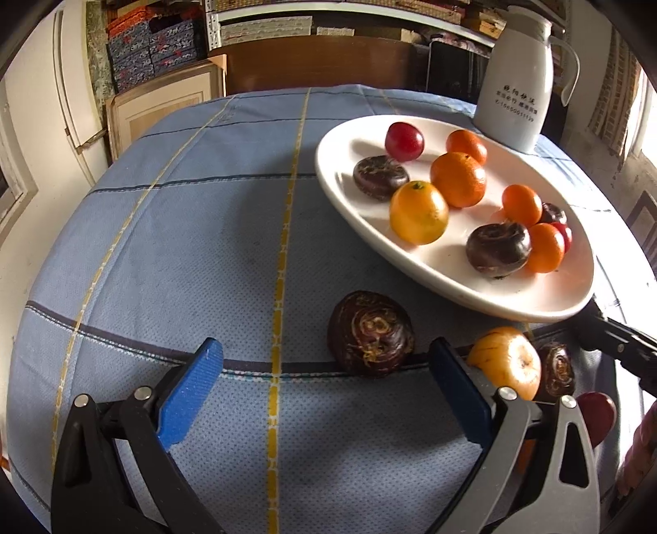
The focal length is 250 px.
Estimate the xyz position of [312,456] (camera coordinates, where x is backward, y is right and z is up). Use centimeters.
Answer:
(-8.9, -0.5, -8.1)

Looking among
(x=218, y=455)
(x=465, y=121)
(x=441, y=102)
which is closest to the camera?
(x=218, y=455)

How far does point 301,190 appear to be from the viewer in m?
0.20

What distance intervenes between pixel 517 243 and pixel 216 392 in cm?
17.7

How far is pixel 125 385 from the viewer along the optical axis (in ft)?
0.32

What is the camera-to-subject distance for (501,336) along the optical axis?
0.308 ft

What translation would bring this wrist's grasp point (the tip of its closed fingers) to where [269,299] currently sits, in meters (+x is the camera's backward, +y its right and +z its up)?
(-0.008, -0.031, 0.019)

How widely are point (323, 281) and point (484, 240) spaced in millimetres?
99

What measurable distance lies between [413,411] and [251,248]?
0.445 feet

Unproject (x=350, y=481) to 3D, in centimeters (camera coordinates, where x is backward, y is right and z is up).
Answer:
(-8.1, 1.1, -9.1)

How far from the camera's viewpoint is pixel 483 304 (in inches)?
3.69

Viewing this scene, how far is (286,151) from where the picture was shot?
0.808ft

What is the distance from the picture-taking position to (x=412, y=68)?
2.662ft

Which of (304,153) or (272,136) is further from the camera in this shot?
(272,136)

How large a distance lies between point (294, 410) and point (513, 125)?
509 millimetres

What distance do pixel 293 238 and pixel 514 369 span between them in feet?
0.49

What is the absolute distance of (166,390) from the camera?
0.220 ft

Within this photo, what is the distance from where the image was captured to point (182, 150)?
263 millimetres

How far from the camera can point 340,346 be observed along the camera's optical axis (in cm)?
10.5

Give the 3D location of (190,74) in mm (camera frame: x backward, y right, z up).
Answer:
(-712, -572, 829)

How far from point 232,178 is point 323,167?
108 mm

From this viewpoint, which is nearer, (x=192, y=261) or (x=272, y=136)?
(x=192, y=261)

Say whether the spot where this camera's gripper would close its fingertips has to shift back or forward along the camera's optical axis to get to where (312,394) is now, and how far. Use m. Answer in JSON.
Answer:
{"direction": "back", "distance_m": 0.023}

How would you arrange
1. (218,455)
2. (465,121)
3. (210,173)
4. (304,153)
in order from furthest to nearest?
(465,121) → (304,153) → (210,173) → (218,455)

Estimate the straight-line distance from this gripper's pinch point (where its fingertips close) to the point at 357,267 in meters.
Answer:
0.05

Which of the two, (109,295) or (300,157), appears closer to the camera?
(109,295)

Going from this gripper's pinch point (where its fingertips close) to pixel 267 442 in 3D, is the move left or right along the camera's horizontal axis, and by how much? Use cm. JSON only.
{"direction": "left", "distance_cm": 2.5}
